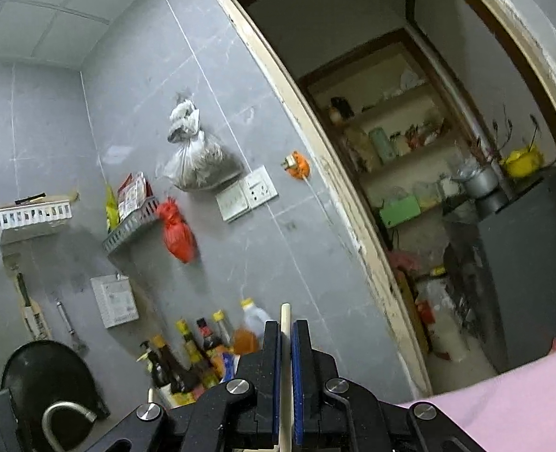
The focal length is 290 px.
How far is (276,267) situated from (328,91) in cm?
168.4

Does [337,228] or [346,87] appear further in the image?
[346,87]

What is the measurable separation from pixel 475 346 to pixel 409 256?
0.74 m

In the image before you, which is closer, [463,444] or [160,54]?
[463,444]

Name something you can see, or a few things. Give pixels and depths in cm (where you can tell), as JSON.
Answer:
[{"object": "grey cabinet", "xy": [522, 277], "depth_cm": 77.6}, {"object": "doorway", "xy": [436, 221], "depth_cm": 172.8}, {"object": "pink cloth", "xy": [550, 427]}]

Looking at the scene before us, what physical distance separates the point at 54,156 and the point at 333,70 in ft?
5.77

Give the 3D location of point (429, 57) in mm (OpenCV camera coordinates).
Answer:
(992, -1159, 1485)

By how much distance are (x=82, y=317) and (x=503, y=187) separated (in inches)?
66.57

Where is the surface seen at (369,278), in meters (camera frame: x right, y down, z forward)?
(0.223, 0.124, 0.669)

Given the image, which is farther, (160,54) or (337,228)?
(160,54)

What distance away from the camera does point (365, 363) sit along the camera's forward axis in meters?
0.68

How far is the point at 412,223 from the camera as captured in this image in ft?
5.92

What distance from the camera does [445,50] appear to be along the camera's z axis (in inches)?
49.02

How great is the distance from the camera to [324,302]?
712 millimetres

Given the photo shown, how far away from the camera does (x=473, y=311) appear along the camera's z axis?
130.0cm

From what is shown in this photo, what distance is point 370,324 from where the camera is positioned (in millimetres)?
672

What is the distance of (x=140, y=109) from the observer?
0.88 metres

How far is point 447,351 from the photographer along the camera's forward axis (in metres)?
1.35
